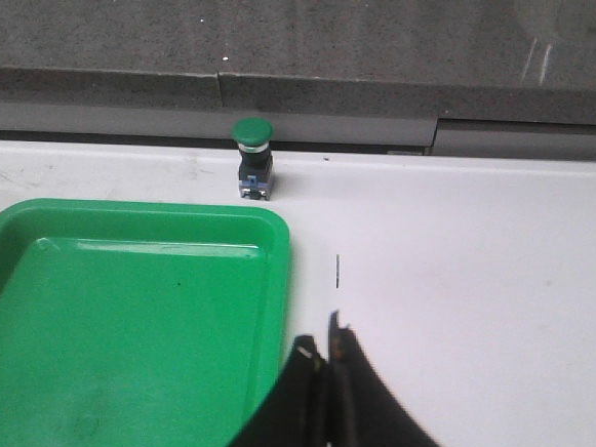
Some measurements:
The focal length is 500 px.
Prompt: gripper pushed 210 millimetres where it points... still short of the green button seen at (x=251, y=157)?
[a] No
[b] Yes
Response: [b]

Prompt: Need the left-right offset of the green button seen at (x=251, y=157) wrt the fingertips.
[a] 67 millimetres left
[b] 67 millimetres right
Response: [a]

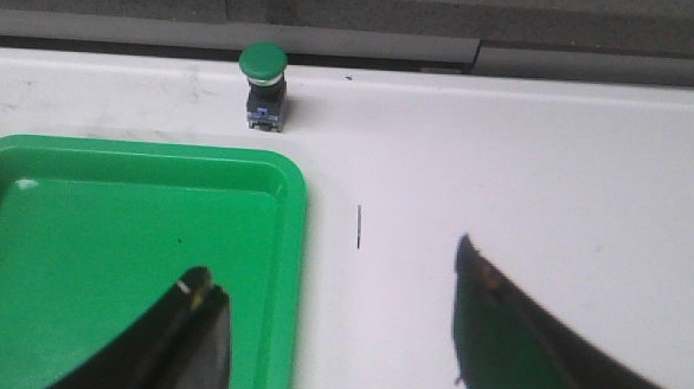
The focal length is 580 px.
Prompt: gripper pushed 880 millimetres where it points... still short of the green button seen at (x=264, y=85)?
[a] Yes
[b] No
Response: [b]

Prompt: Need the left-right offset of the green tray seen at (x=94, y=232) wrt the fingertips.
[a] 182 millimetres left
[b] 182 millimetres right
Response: [a]

